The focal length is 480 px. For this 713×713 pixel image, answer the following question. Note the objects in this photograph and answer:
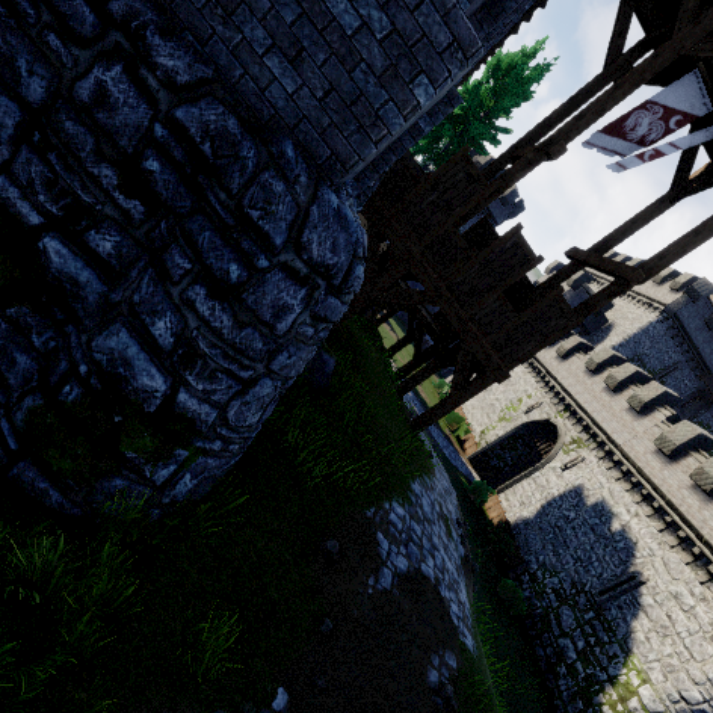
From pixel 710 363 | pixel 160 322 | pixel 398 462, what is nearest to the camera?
pixel 160 322

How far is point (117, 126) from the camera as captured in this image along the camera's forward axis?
467cm

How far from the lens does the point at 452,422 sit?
124 feet

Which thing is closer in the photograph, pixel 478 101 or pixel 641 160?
pixel 641 160

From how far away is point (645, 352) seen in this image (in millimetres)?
45877

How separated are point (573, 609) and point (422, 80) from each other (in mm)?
23503

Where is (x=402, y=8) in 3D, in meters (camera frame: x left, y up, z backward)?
(-0.41, 3.19, -4.65)

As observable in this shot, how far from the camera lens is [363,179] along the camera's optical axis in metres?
8.32

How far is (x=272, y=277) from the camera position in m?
4.87

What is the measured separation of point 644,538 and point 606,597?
10.9 feet

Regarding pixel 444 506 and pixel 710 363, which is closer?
pixel 444 506

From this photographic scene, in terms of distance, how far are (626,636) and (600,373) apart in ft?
57.9

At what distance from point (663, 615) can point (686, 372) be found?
34.5 metres

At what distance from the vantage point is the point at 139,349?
15.6ft

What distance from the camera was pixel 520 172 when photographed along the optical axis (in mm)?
11271

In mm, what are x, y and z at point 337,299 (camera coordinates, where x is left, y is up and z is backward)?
(226, 628, -5507)

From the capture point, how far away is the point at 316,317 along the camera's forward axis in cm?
542

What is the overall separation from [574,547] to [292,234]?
80.9ft

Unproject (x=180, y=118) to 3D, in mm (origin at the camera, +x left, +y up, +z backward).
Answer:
(1693, 2261, -4695)

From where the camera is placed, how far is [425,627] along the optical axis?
7927 millimetres

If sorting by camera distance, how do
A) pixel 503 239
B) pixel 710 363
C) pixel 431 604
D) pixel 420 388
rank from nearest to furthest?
pixel 431 604 → pixel 503 239 → pixel 420 388 → pixel 710 363

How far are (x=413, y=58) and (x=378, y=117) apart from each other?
584 mm

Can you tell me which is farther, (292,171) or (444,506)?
(444,506)
